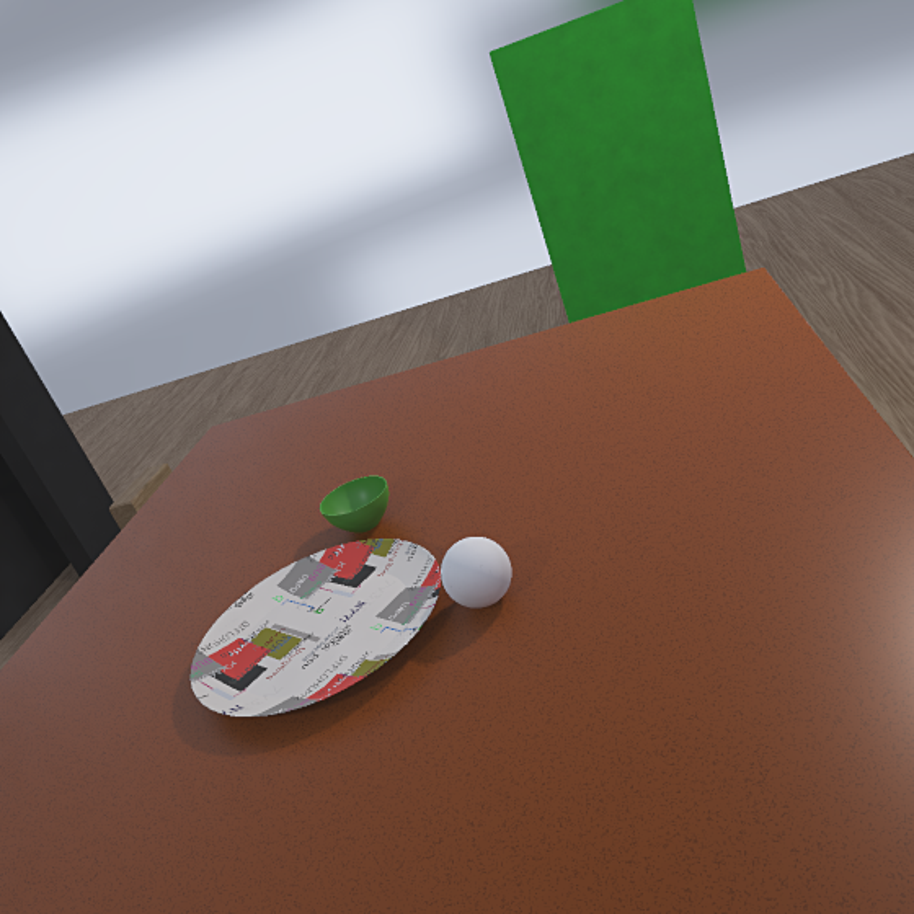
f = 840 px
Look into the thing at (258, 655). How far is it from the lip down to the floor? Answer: 1.6 centimetres.
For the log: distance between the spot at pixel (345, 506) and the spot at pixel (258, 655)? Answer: 25.3 centimetres.
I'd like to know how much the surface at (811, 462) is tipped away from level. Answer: 0 degrees.
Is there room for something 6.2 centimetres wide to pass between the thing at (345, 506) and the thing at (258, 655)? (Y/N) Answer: N.
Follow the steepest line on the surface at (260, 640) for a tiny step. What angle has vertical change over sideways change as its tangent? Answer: 0 degrees.
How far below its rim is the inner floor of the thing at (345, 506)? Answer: 3.9 centimetres.
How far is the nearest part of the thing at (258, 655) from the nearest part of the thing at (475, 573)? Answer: 1.0 centimetres.
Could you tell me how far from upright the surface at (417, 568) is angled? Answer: 69 degrees.
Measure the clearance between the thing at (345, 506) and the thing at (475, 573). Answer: 19.4 centimetres.
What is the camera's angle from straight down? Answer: 66 degrees.
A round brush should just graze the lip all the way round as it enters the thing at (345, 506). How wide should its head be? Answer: 8.4 centimetres.
